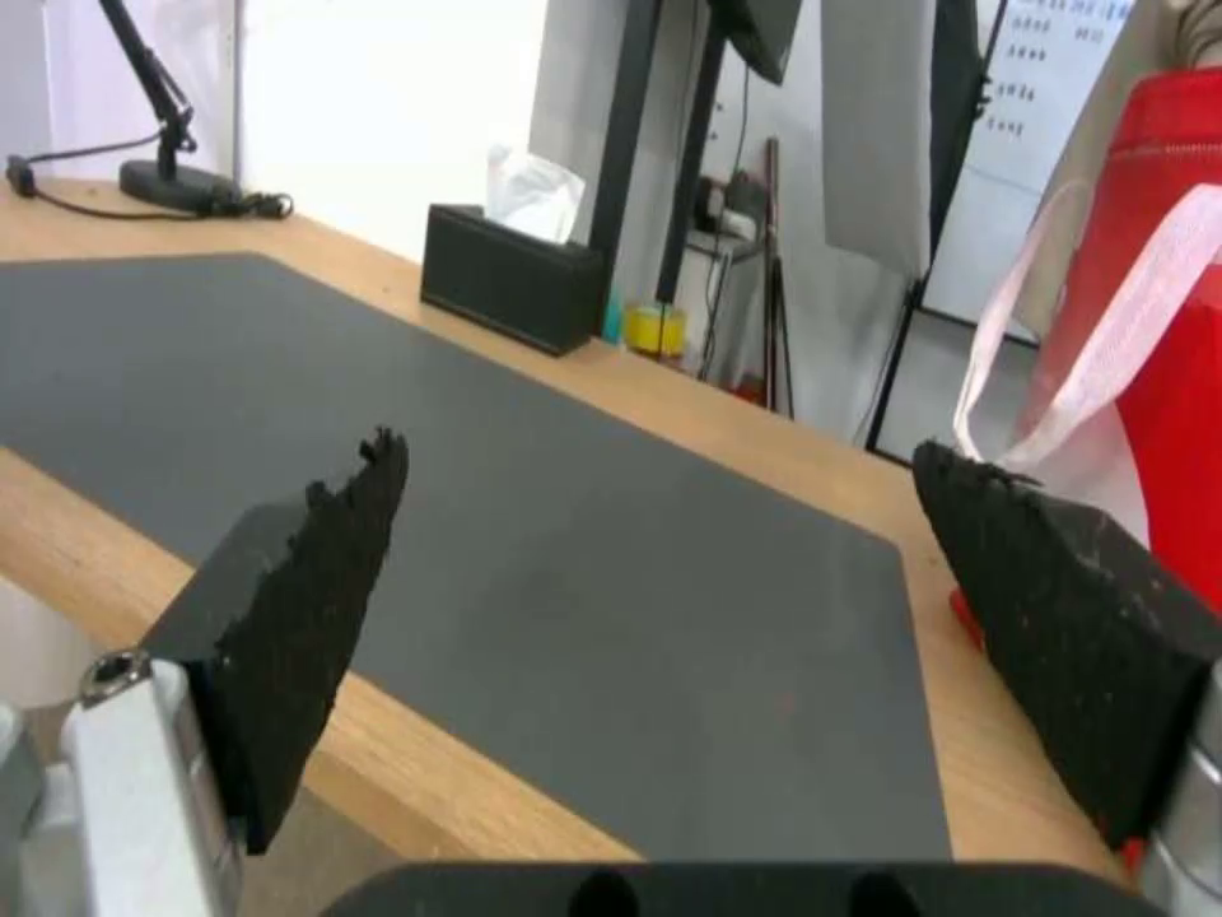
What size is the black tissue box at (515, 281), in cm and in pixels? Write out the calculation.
True span ≈ 24.5 cm
Opposite edges: (425, 247), (601, 313)
Apparent span = √((601 - 425)² + (313 - 247)²) = 188 px
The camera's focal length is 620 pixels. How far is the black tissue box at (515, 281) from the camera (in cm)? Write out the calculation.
Distance from the camera = focal length · true span / apparent span = 620 · 24.5 / 188 = 80.8 cm
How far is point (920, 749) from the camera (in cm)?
36.1
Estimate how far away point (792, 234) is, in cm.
304.5
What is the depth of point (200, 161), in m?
1.085
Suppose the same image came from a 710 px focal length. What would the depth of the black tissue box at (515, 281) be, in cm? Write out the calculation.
Distance from the camera = focal length · true span / apparent span = 710 · 24.5 / 188 = 92.5 cm
